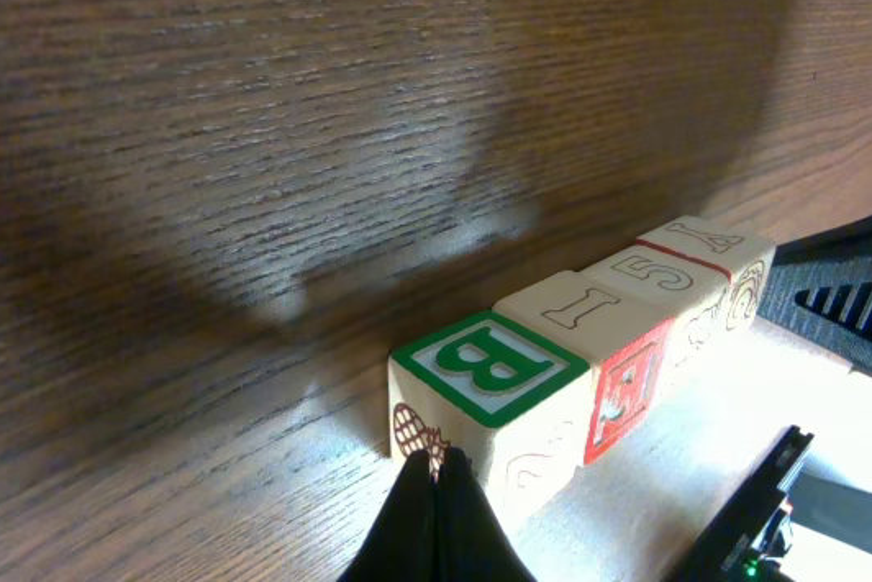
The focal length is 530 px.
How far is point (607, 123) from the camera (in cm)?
12.9
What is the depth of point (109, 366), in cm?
7.3
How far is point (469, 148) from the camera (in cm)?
10.2
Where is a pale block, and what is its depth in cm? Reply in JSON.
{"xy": [731, 251], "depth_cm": 15.1}
